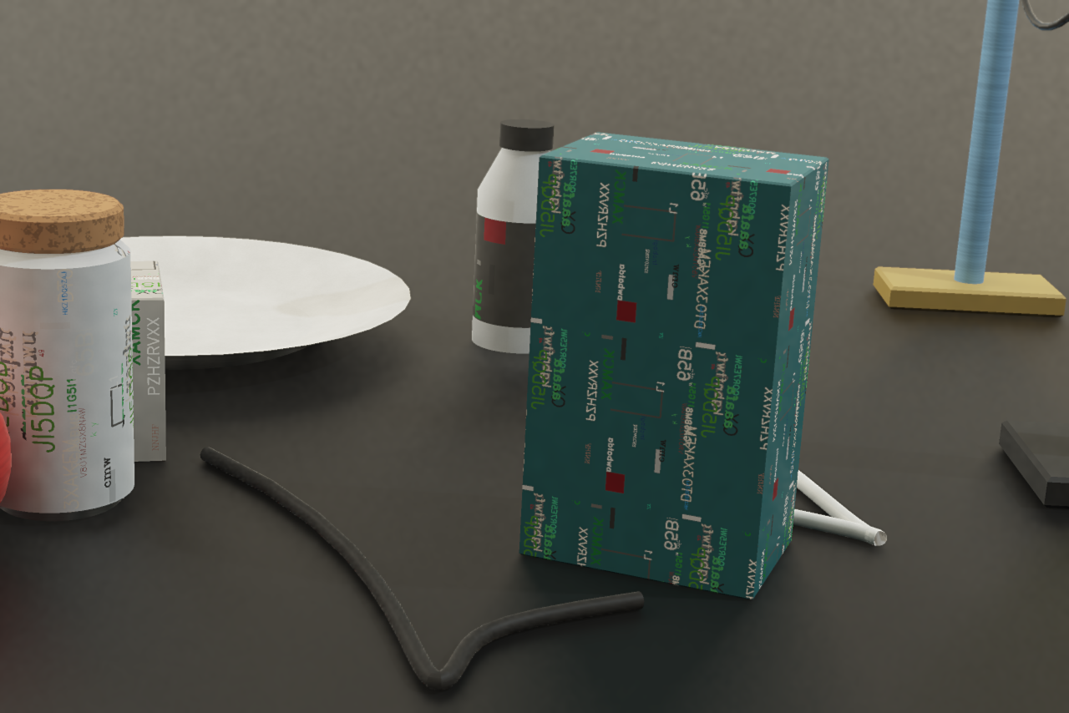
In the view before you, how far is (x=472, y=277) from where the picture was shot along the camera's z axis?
45.11 inches

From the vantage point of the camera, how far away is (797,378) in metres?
0.694

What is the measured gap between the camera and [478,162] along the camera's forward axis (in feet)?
5.083

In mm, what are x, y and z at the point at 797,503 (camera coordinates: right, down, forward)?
(117, 66, 778)

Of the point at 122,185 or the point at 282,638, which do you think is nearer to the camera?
the point at 282,638

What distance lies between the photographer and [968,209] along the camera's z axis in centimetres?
112.3

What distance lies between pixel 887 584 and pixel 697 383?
4.68 inches

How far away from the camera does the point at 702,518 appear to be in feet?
2.211

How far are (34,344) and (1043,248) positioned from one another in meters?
0.862

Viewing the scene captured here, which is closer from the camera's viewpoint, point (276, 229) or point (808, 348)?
point (808, 348)

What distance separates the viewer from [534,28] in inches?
104.39

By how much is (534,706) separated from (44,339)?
0.827 ft

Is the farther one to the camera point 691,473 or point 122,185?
point 122,185

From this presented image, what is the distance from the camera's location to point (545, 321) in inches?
26.65

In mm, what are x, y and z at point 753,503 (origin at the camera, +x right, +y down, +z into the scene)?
(83, 56, 665)

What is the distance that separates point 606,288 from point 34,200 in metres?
0.236

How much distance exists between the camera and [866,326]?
107.6 centimetres
